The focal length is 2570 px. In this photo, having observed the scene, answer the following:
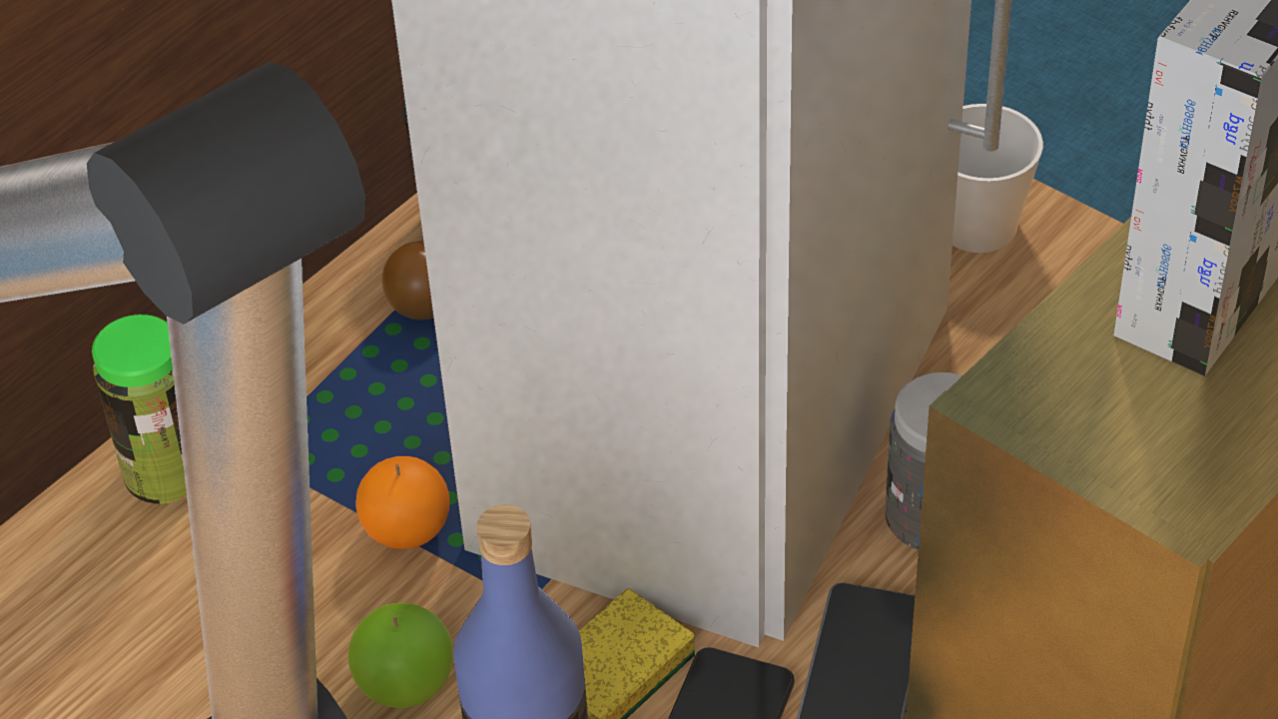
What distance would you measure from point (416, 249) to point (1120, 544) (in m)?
0.70

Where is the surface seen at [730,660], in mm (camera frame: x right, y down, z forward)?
(61, 202, 1723)

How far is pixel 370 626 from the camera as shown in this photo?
168.7cm

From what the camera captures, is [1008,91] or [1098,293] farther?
[1008,91]

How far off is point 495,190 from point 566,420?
194 mm

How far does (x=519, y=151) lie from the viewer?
1.49 metres

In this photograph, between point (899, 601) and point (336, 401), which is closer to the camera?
point (899, 601)

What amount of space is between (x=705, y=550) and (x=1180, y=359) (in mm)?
370

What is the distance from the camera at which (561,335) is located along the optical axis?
5.219 ft

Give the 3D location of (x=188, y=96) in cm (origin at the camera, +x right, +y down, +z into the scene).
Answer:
(-41.0, -23.9, 234.0)

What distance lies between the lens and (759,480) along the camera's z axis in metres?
1.61

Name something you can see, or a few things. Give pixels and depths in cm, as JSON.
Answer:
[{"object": "cup", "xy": [1003, 187], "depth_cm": 192.4}, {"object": "jar", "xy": [141, 405], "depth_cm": 176.0}]

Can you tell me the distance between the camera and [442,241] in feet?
5.17

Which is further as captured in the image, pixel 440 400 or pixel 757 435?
pixel 440 400

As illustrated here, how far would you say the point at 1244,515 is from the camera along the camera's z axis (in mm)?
1390

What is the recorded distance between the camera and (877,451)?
1855mm

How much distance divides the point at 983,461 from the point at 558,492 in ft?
1.19

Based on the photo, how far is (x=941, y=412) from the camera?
1.45 metres
